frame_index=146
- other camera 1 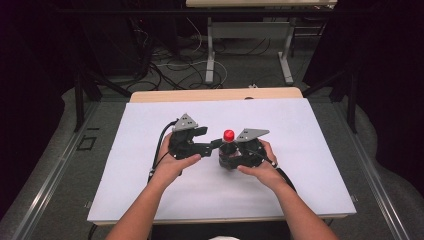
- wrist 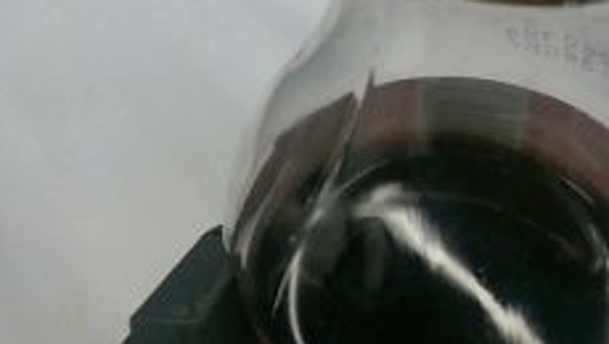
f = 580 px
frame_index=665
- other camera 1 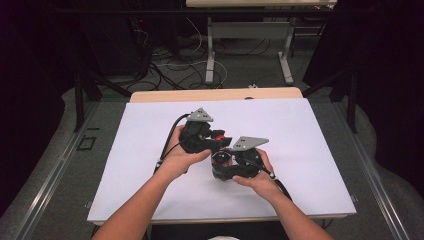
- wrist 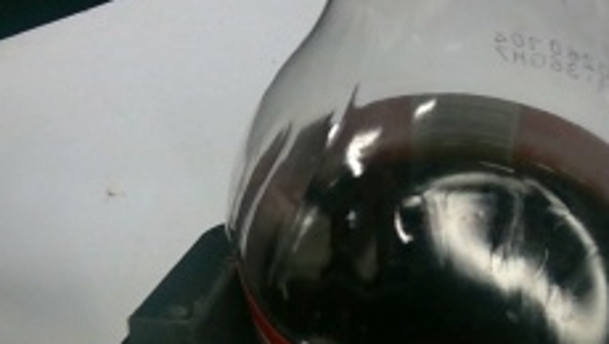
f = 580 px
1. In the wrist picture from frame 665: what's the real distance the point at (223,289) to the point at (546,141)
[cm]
4.7 centimetres
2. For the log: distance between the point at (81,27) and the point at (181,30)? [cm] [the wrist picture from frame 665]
7.5 centimetres
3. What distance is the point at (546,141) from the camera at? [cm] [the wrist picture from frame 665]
6.3 centimetres
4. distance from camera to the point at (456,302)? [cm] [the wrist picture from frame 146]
6.1 centimetres
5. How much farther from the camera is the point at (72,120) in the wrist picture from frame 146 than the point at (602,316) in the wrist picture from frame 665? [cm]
22.6 centimetres
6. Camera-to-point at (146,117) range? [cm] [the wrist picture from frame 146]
28.1 centimetres
